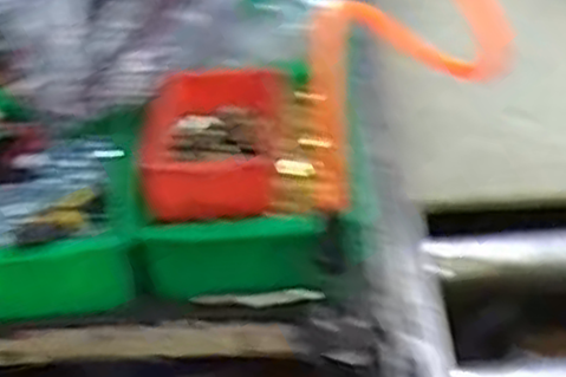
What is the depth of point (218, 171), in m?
0.69
